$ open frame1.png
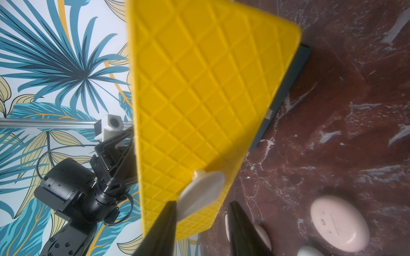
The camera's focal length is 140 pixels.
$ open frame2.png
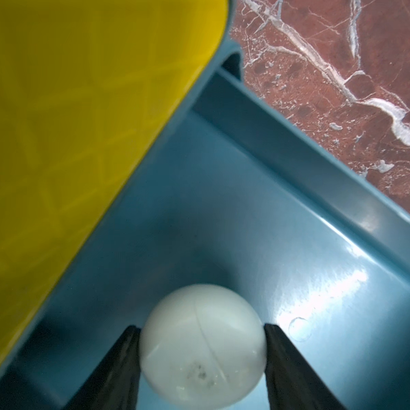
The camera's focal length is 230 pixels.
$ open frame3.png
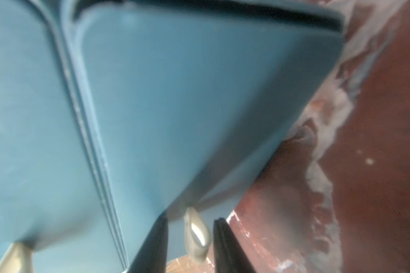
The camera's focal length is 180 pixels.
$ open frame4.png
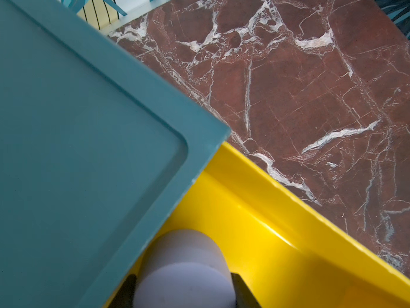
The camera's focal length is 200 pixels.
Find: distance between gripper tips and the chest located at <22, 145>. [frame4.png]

8.6 centimetres

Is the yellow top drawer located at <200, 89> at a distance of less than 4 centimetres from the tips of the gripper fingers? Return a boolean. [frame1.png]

false

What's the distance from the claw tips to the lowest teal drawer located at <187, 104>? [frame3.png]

7.0 centimetres

